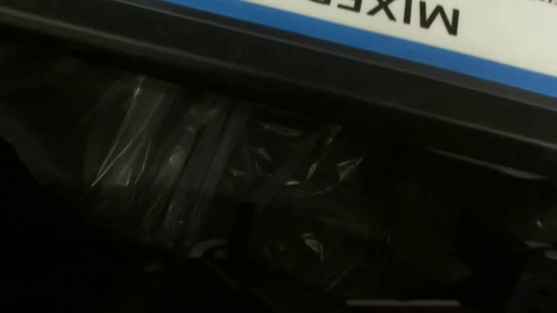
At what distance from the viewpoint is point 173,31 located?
14.8 centimetres

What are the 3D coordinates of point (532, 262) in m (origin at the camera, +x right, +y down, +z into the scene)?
(0.075, 0.031, 0.110)

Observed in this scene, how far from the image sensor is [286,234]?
1.635 feet

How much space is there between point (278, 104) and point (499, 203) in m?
0.167

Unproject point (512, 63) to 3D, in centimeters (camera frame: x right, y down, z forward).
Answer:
(9.7, -3.8, 15.6)

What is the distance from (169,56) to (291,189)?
1.285 ft

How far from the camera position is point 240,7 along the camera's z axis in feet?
0.516

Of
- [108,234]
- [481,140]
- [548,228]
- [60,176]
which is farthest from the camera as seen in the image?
[108,234]

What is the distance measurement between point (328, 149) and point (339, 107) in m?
0.413

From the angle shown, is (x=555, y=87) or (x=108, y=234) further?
(x=108, y=234)

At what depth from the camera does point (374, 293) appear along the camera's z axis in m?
0.473

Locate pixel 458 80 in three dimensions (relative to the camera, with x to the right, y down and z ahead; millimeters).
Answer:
(71, -30, 149)

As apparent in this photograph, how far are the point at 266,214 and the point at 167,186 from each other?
135 millimetres

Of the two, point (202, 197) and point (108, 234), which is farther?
point (202, 197)

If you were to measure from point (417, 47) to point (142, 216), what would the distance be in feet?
1.371

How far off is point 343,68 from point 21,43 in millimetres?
132

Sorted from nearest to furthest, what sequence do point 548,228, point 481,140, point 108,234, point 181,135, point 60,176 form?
point 481,140 → point 548,228 → point 60,176 → point 108,234 → point 181,135

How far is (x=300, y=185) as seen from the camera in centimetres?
52.7

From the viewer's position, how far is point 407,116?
0.142 m

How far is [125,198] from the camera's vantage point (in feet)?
1.474

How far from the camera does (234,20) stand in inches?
6.05

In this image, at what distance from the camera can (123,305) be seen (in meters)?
0.091
